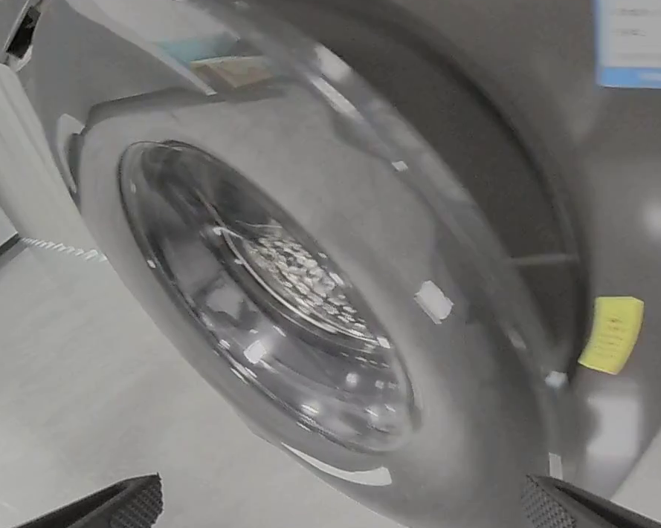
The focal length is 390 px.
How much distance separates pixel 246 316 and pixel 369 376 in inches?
6.63

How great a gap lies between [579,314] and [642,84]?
115 mm

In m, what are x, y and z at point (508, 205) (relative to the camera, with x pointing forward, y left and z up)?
(0.167, -0.081, 0.027)

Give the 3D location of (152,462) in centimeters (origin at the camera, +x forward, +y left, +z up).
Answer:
(77.2, 40.8, -45.0)

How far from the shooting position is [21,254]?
273.4 cm

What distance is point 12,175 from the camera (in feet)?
6.51

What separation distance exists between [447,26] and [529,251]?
108 mm

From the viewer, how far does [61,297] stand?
1.71m

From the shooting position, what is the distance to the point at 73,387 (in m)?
1.09

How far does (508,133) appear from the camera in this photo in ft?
0.47

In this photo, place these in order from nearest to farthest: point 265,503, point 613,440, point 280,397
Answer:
point 613,440 → point 280,397 → point 265,503

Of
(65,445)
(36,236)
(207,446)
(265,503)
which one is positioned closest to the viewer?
(265,503)

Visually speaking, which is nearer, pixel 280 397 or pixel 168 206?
pixel 168 206

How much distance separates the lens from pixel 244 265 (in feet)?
1.51

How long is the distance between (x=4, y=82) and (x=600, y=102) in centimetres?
210.5

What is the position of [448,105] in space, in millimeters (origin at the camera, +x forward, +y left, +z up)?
(153, -49, 67)

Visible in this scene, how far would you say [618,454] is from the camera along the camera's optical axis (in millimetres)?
216

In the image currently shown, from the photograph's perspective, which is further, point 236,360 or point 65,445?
point 65,445

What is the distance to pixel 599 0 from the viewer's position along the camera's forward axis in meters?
0.10

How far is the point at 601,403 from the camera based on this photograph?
200mm

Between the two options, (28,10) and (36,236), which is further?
(36,236)

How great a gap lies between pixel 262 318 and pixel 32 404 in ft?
3.95

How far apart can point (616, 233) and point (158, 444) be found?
959 mm
